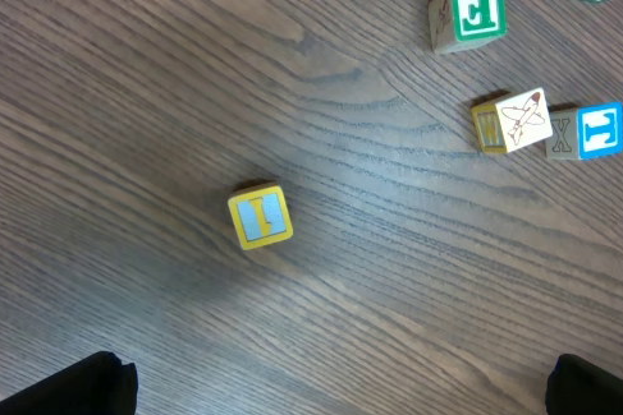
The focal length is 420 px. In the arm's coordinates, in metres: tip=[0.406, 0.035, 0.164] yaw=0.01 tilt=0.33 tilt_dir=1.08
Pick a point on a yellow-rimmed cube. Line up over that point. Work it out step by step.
Yellow-rimmed cube: at (257, 206)
Going straight down, the gripper lands at: (281, 240)
Error right in the picture ≈ -0.014 m
Error up in the picture ≈ 0.025 m
Picture right, in the arm's axes = (cos(yaw), sin(yaw)) = (cos(0.01), sin(0.01)) = (1.000, 0.010)
Picture up, in the arm's axes = (-sin(yaw), cos(yaw)) = (-0.010, 1.000)
Move = error right × picture right + error up × picture up = -0.014 × (1.000, 0.010) + 0.025 × (-0.010, 1.000) = (-0.014, 0.025) m
Goal = tip + move = (0.406, 0.035) + (-0.014, 0.025) = (0.392, 0.060) m
Length of the move = √((-0.014)² + 0.025²) = 0.029 m
Lined up already (within 0.02 m)? 0.029 ≥ 0.02, so no
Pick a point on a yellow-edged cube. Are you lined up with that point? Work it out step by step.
Yellow-edged cube: at (511, 119)
Going straight down, the gripper lands at: (281, 240)
Error right in the picture ≈ 0.130 m
Error up in the picture ≈ 0.074 m
Picture right, in the arm's axes = (cos(yaw), sin(yaw)) = (cos(0.01), sin(0.01)) = (1.000, 0.010)
Picture up, in the arm's axes = (-sin(yaw), cos(yaw)) = (-0.010, 1.000)
Move = error right × picture right + error up × picture up = 0.130 × (1.000, 0.010) + 0.074 × (-0.010, 1.000) = (0.129, 0.075) m
Goal = tip + move = (0.406, 0.035) + (0.129, 0.075) = (0.535, 0.110) m
Length of the move = √(0.129² + 0.075²) = 0.149 m
Lined up (within 0.02 m)? 0.149 ≥ 0.02, so no
